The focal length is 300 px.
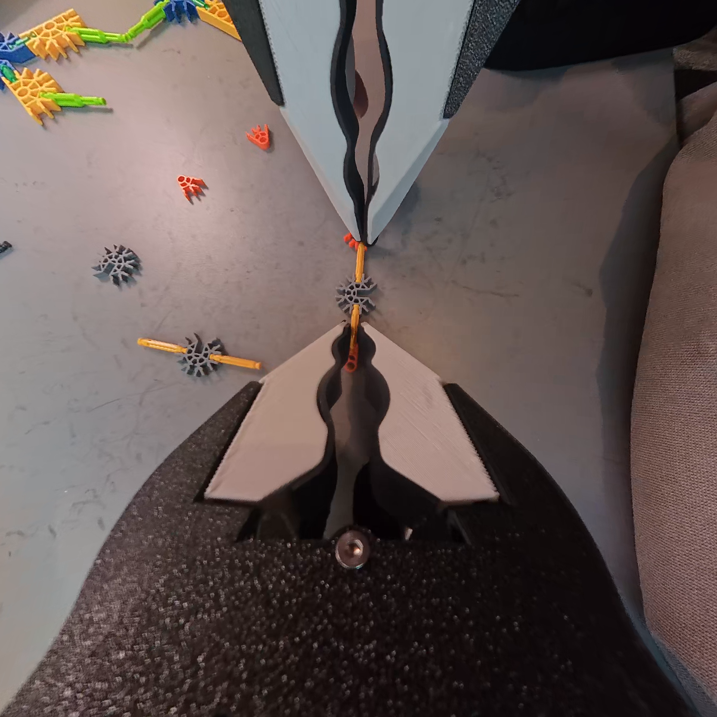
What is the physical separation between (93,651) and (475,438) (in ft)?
0.26

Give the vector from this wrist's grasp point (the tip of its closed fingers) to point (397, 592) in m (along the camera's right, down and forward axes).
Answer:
(0.006, 0.051, -0.106)

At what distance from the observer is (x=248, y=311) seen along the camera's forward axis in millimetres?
158

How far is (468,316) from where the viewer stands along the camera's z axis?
0.514 ft

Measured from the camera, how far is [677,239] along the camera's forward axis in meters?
0.13

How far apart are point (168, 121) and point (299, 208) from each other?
10.2 cm

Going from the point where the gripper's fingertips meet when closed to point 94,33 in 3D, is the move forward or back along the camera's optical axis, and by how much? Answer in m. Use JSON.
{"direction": "forward", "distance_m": 0.037}

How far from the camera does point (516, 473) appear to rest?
70 millimetres

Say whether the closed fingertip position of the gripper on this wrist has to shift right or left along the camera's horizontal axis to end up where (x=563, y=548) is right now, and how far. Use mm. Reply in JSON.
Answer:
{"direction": "right", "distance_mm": 38}

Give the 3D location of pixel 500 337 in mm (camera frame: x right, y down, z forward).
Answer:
(73, -11, 154)

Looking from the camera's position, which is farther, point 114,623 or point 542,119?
point 542,119

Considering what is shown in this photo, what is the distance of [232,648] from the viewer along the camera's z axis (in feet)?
0.14

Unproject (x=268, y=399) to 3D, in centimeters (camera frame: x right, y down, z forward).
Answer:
(-2.7, 1.2, 9.0)

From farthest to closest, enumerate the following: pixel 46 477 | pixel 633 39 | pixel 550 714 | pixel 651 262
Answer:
pixel 633 39, pixel 651 262, pixel 46 477, pixel 550 714

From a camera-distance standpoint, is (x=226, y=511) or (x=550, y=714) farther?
(x=226, y=511)

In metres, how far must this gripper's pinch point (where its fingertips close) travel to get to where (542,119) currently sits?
0.17

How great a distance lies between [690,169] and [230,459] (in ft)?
0.77

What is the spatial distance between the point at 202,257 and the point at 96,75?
5.88 inches

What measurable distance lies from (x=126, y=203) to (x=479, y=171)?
8.02 inches

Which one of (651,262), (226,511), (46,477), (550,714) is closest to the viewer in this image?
(550,714)

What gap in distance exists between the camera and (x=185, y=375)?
151 millimetres

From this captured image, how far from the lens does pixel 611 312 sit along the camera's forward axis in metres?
0.16

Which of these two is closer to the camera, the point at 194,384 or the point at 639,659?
the point at 639,659

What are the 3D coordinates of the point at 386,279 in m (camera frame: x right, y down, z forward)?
(0.015, -0.043, 0.162)

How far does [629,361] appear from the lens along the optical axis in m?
0.15

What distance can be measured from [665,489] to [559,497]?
0.298 feet

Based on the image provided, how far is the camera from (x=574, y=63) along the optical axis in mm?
189
